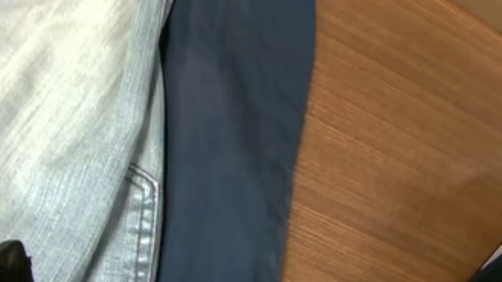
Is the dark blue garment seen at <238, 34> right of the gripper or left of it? Left.
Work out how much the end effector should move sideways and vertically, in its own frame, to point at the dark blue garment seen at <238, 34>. It's 2.6 cm left and 4.8 cm down in the gripper's frame.
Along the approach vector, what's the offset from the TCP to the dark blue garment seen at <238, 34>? Around 26.6 cm forward.
